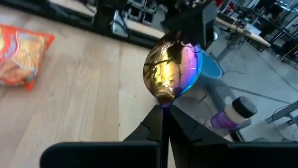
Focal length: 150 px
please estimate depth for the iridescent gold spoon at (173, 66)
(Unit: cm) Tell me briefly. I'd say 10.4 cm.
is the spot at (11, 56) more distant from the lens than the purple bottle at (233, 114)
Return a boolean. False
Compare the spot at (248, 86) with the spot at (149, 16): which one is closer to the camera? Tell me briefly. The spot at (149, 16), by the look of it.
